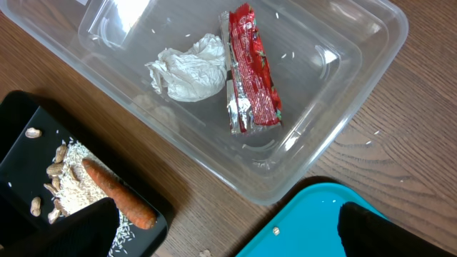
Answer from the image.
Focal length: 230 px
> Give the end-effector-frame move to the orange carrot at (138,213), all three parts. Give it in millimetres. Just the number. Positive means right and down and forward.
-112, 149, 142
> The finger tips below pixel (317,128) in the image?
yes
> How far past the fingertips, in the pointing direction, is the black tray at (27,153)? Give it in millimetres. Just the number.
211
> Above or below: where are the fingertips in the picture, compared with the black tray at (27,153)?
below
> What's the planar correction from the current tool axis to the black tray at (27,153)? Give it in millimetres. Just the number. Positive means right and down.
-292, 106
